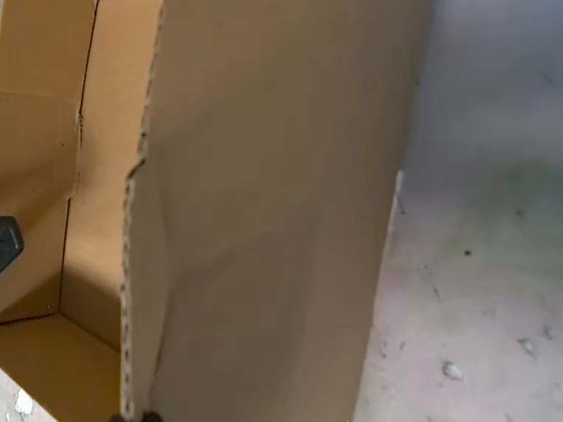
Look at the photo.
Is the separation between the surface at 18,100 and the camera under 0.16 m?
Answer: No
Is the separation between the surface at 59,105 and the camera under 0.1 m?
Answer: No
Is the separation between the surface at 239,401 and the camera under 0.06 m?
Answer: No
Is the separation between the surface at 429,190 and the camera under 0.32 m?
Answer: Yes
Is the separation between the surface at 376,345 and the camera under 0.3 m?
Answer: Yes
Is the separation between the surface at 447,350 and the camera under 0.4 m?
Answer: Yes
